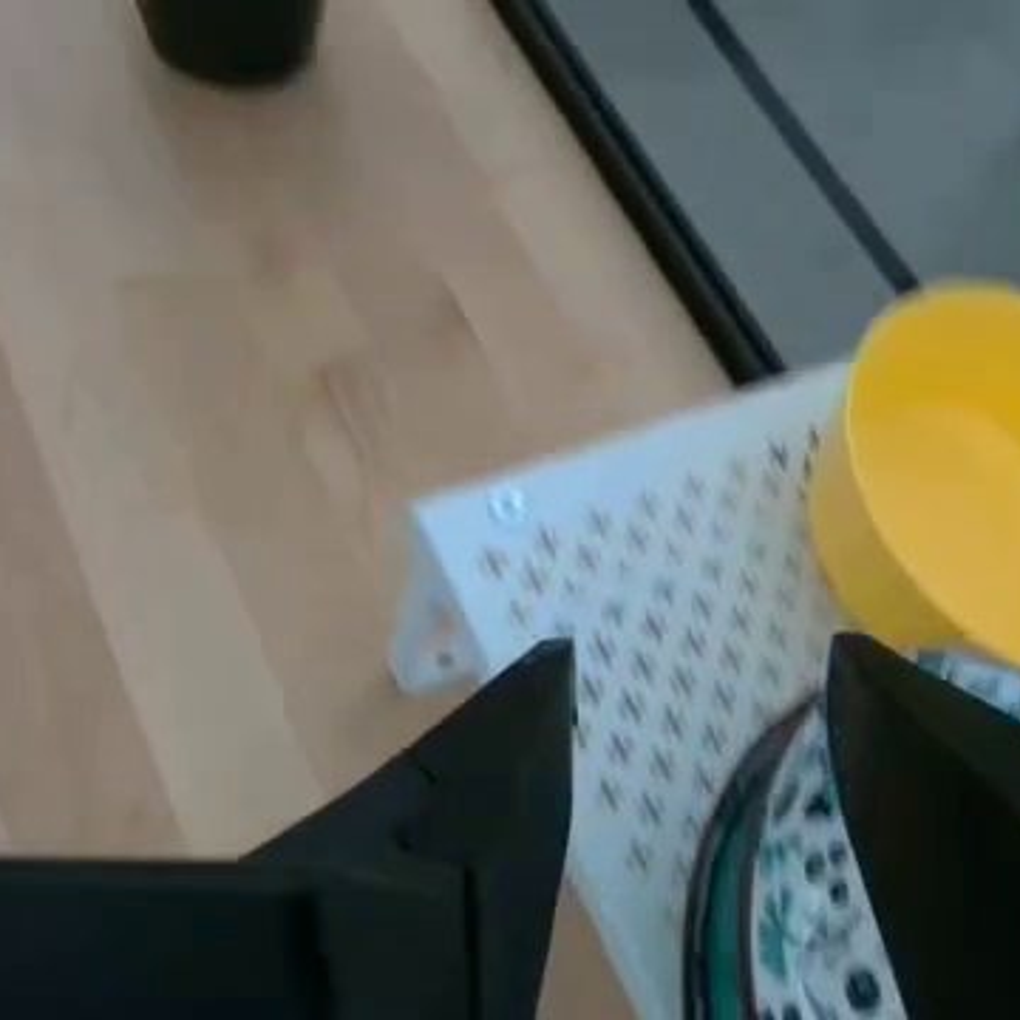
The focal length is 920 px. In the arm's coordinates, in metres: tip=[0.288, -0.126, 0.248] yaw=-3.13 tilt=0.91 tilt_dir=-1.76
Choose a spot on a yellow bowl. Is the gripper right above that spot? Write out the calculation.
Yellow bowl: at (1018, 508)
Spot straight below the gripper: (458, 914)
Gap right in the image ≈ 0.139 m
Gap up in the image ≈ 0.098 m
Image right, in the arm's axes = (cos(yaw), sin(yaw)) = (cos(-3.13), sin(-3.13)) = (-1.000, -0.012)
Image up, in the arm's axes = (-sin(yaw), cos(yaw)) = (0.012, -1.000)
Move = gap right * image right + gap up * image up = 0.139 * (-1.000, -0.012) + 0.098 * (0.012, -1.000) = (-0.138, -0.100) m
New position = tip + move = (0.288, -0.126) + (-0.138, -0.100) = (0.150, -0.226) m
Distance to move = sqrt((-0.138)^2 + (-0.100)^2) = 0.170 m
Lined up (within 0.02 m)? 0.170 >= 0.02, so no
